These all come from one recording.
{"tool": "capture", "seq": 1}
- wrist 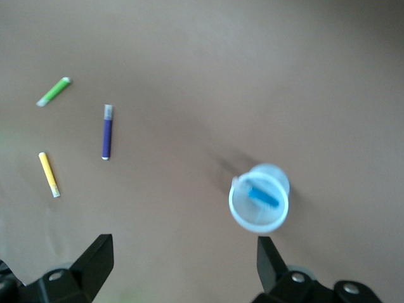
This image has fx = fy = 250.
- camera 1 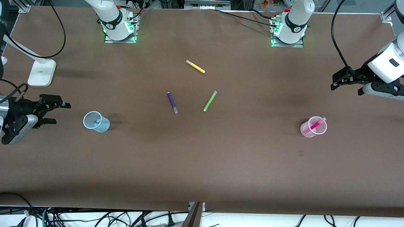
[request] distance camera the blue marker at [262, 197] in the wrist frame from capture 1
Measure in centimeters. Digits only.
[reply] 39
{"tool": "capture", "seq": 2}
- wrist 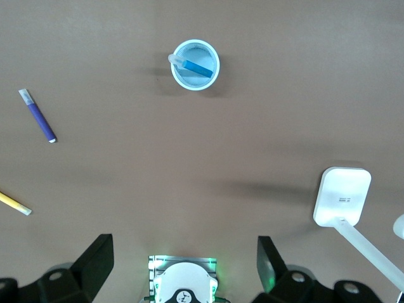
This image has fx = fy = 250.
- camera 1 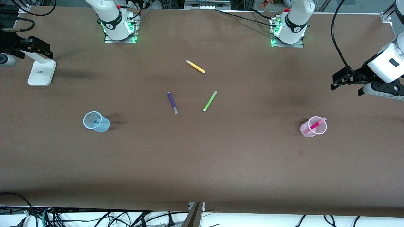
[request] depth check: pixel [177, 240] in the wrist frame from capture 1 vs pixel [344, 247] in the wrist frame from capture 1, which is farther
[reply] pixel [177, 240] in the wrist frame from capture 1
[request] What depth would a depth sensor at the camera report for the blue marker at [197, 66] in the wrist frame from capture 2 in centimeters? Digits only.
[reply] 48
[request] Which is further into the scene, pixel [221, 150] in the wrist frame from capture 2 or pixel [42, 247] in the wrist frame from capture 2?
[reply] pixel [42, 247] in the wrist frame from capture 2
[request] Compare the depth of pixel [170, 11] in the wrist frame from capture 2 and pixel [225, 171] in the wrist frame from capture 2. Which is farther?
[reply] pixel [225, 171] in the wrist frame from capture 2
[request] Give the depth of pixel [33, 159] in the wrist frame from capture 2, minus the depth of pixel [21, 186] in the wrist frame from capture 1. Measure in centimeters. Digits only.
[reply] -15
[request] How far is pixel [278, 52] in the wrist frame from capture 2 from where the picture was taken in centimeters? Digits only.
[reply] 53
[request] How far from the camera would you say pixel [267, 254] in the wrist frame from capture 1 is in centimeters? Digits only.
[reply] 12
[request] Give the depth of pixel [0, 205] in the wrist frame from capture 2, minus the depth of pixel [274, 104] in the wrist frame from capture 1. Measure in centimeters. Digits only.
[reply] 22
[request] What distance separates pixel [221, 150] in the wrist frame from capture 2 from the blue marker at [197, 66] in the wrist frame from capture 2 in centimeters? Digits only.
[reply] 21
